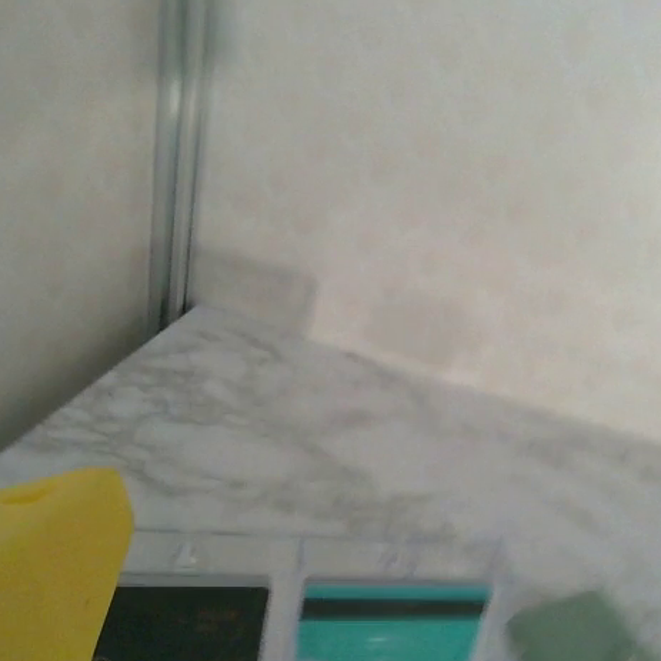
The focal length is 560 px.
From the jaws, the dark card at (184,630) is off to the left as seen in the photo.
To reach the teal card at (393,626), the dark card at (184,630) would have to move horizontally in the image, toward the right.
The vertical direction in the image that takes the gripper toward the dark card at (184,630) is down.
